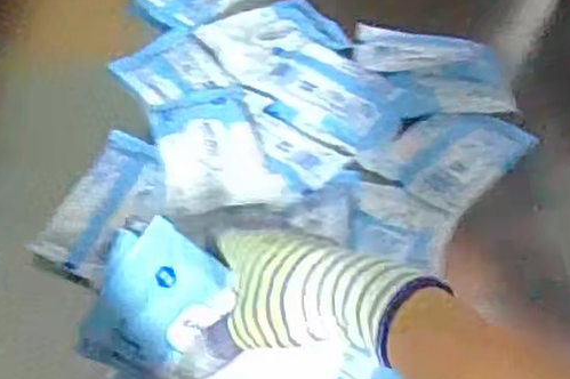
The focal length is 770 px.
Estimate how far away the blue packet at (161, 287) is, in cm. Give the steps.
Endpoints: (159, 215), (159, 375)
Actual size: about 9.3 cm
Size in pixels = 375 - 215 = 160 px
Depth = focal length * actual size / size in pixels = 770 * 9.3 / 160 = 44.8 cm
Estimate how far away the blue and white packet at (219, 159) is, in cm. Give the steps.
Endpoints: (166, 207), (286, 182)
Actual size: about 10.0 cm
Size in pixels = sqrt((286 - 166)^2 + (207 - 182)^2) = 123 px
Depth = focal length * actual size / size in pixels = 770 * 10.0 / 123 = 62.6 cm
